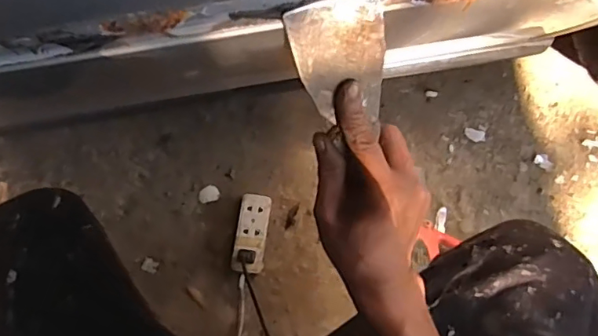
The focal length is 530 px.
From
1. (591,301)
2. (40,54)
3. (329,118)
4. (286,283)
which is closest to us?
(40,54)

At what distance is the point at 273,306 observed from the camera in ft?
2.551

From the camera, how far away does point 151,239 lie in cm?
80.3

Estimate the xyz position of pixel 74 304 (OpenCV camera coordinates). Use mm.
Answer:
(-220, 133, 517)

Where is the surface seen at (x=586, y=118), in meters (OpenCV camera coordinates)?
(0.449, -0.078, 0.825)

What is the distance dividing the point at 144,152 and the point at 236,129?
15.0 cm

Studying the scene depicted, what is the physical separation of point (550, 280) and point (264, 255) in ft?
1.391

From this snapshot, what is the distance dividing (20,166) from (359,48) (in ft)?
2.235

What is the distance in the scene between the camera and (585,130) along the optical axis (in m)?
0.821

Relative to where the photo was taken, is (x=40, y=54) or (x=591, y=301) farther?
(x=591, y=301)

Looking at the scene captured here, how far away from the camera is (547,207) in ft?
2.611

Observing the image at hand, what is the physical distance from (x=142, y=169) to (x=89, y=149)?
92 millimetres

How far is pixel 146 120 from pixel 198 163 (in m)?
0.108

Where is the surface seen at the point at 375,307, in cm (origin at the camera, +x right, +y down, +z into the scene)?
(5.6, 10.1, 38.3)

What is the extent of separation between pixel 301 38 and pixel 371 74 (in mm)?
55

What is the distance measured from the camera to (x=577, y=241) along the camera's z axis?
79.1 centimetres

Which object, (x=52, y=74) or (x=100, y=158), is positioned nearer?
(x=52, y=74)

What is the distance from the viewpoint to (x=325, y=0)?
0.320 m

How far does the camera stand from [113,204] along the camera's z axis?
0.812m

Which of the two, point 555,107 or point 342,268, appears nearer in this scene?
point 342,268

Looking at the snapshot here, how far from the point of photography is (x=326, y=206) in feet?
1.248

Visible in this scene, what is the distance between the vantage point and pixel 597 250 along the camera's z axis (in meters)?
0.787

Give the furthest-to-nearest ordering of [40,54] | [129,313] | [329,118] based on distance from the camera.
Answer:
[129,313] > [329,118] > [40,54]
